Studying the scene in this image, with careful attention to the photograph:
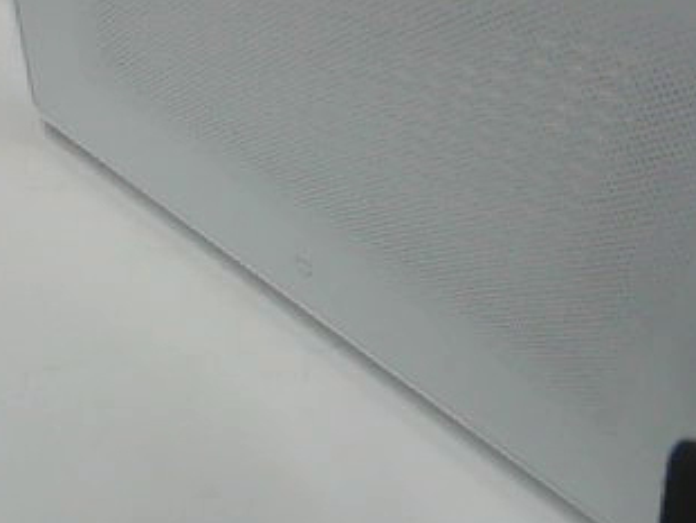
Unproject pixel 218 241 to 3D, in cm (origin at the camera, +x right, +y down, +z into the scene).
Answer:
(-5.6, -0.9, 47.7)

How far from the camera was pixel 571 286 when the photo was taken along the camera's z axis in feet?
1.12

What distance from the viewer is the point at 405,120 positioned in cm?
34.7

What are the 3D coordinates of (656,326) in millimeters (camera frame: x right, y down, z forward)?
(86, 18, 327)

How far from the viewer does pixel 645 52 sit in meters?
0.28

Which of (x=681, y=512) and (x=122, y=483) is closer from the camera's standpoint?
(x=681, y=512)

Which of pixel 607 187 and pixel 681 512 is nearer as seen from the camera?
pixel 681 512

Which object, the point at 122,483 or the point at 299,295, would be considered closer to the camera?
the point at 122,483

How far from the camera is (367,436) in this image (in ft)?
1.40

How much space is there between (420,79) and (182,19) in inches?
4.19

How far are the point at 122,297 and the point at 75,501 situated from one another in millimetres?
98

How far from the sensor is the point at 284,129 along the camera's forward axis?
15.45 inches

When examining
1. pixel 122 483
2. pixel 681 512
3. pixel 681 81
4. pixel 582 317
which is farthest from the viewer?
pixel 122 483

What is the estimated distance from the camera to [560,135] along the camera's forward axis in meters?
0.31

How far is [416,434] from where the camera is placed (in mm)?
428

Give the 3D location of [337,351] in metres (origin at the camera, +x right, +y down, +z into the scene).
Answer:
(-0.004, 0.036, 0.452)

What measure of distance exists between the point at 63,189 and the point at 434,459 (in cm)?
21.2

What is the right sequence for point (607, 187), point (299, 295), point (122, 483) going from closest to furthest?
point (607, 187)
point (122, 483)
point (299, 295)

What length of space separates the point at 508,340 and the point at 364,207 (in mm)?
66

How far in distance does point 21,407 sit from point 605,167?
0.24 m

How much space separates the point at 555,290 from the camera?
0.35 meters

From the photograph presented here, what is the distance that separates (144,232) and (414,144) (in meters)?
0.18

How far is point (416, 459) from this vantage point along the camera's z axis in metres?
0.42
